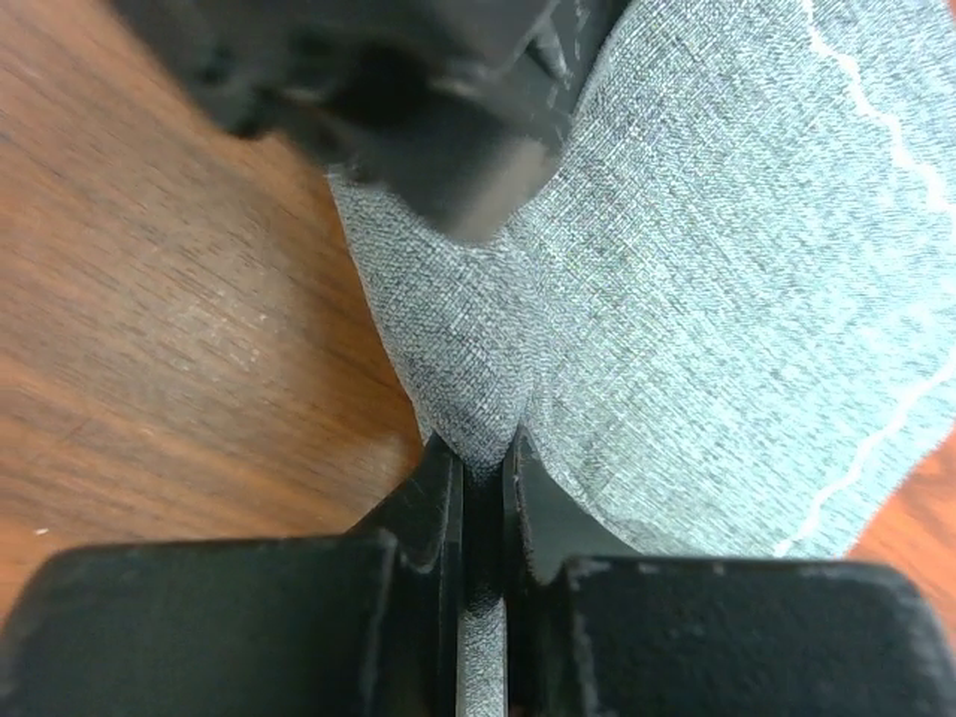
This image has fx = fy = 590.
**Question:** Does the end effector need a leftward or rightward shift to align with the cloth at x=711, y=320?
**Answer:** Right.

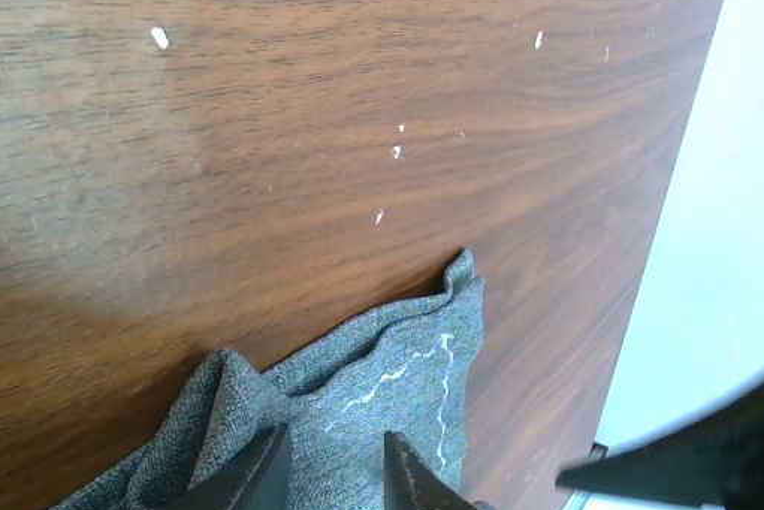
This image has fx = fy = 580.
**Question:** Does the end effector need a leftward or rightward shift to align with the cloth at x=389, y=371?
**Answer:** Right.

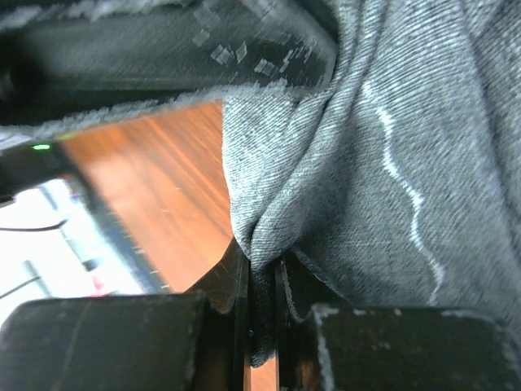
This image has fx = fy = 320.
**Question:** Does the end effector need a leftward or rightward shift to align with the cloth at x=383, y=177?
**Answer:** Right.

